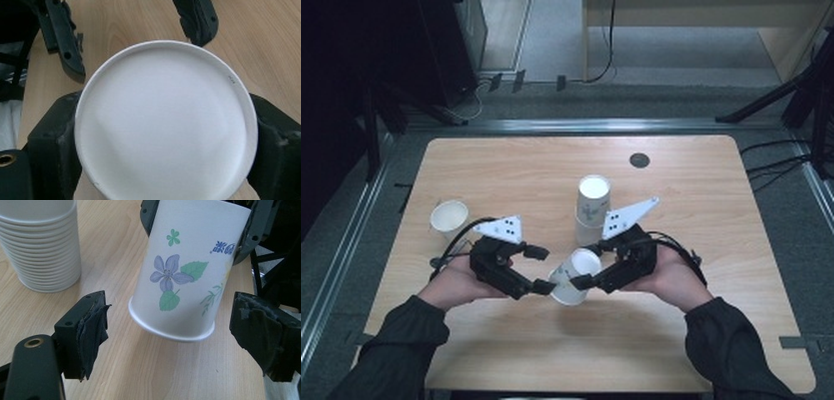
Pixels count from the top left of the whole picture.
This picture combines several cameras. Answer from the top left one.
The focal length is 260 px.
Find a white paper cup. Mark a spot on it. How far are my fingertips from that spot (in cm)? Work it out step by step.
Where the fingertips would meet: pixel (157, 111), depth ≈ 11.2 cm
White paper cup: pixel (165, 132), depth ≈ 7.9 cm
Ahead = object depth − fingertip depth = 7.9 − 11.2 = -3.3 cm
Right of the fingertips ≈ 0.0 cm
Down from the fingertips ≈ 0.5 cm
Total distance = √(ahead² + right² + down²) = √((-3.3)² + 0.0² + 0.5²) = 3.3 cm
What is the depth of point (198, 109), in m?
0.079
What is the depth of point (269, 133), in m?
0.073
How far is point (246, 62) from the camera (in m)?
0.267
